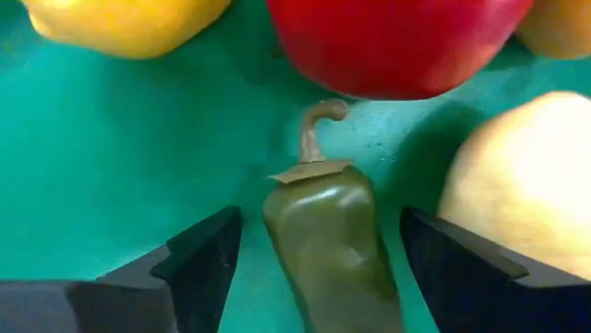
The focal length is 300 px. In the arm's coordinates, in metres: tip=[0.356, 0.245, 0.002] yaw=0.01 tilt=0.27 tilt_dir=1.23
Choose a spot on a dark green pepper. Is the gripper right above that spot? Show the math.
Dark green pepper: pixel (330, 242)
Going straight down, the gripper lands at: (325, 221)
Offset right in the picture ≈ -0.003 m
Offset up in the picture ≈ 0.000 m
Picture right, in the arm's axes = (cos(yaw), sin(yaw)) = (cos(0.01), sin(0.01)) = (1.000, 0.010)
Picture up, in the arm's axes = (-sin(yaw), cos(yaw)) = (-0.010, 1.000)
Move = offset right × picture right + offset up × picture up = -0.003 × (1.000, 0.010) + 0.000 × (-0.010, 1.000) = (-0.003, 0.000) m
Target = tip + move = (0.356, 0.245) + (-0.003, 0.000) = (0.353, 0.245) m
Length of the move = √((-0.003)² + 0.000²) = 0.003 m
Lined up (within 0.02 m)? 0.003 < 0.02, so yes
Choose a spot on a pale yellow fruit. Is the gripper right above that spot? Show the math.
Pale yellow fruit: pixel (522, 185)
Going straight down, the gripper lands at: (325, 221)
Offset right in the picture ≈ 0.045 m
Offset up in the picture ≈ 0.018 m
Picture right, in the arm's axes = (cos(yaw), sin(yaw)) = (cos(0.01), sin(0.01)) = (1.000, 0.010)
Picture up, in the arm's axes = (-sin(yaw), cos(yaw)) = (-0.010, 1.000)
Move = offset right × picture right + offset up × picture up = 0.045 × (1.000, 0.010) + 0.018 × (-0.010, 1.000) = (0.045, 0.018) m
Target = tip + move = (0.356, 0.245) + (0.045, 0.018) = (0.401, 0.263) m
Length of the move = √(0.045² + 0.018²) = 0.048 m
Lined up (within 0.02 m)? 0.048 ≥ 0.02, so no
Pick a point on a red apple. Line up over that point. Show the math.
Red apple: pixel (397, 42)
Going straight down, the gripper lands at: (325, 221)
Offset right in the picture ≈ 0.007 m
Offset up in the picture ≈ 0.050 m
Picture right, in the arm's axes = (cos(yaw), sin(yaw)) = (cos(0.01), sin(0.01)) = (1.000, 0.010)
Picture up, in the arm's axes = (-sin(yaw), cos(yaw)) = (-0.010, 1.000)
Move = offset right × picture right + offset up × picture up = 0.007 × (1.000, 0.010) + 0.050 × (-0.010, 1.000) = (0.007, 0.050) m
Target = tip + move = (0.356, 0.245) + (0.007, 0.050) = (0.363, 0.295) m
Length of the move = √(0.007² + 0.050²) = 0.050 m
Lined up already (within 0.02 m)? 0.050 ≥ 0.02, so no
